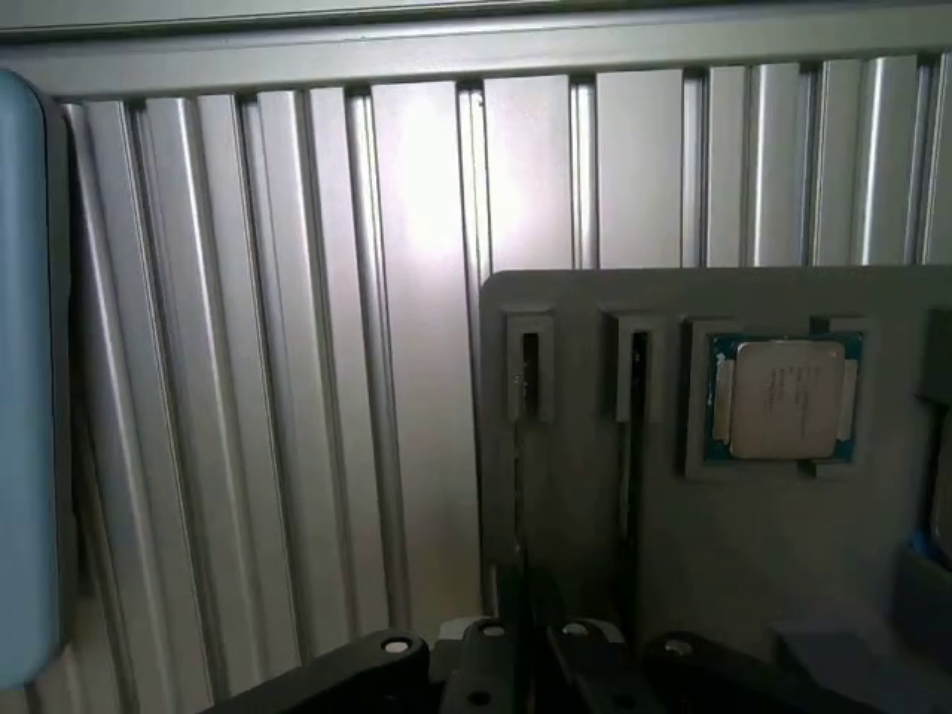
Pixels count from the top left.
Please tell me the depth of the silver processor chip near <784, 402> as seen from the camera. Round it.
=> around 8 inches
